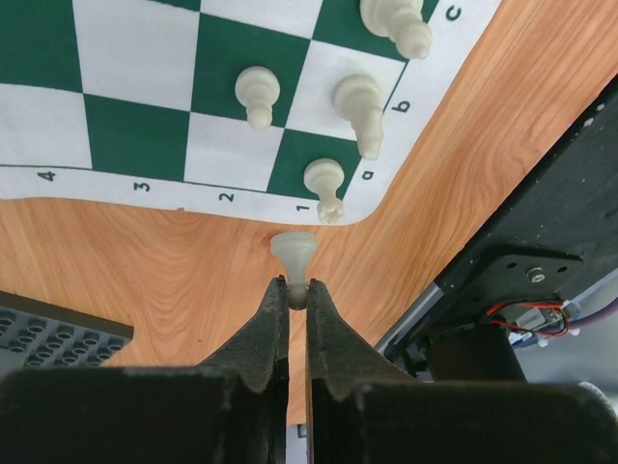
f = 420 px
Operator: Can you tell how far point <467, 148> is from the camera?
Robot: Depth: 192 mm.
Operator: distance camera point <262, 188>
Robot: I'd say 193 mm.
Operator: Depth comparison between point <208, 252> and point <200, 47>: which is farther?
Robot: Point <208, 252>.
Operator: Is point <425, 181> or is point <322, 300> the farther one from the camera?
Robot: I'd go with point <425, 181>.
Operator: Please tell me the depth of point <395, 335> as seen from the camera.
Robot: Depth: 336 mm.
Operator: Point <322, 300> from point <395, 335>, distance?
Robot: Roughly 238 mm in a straight line.
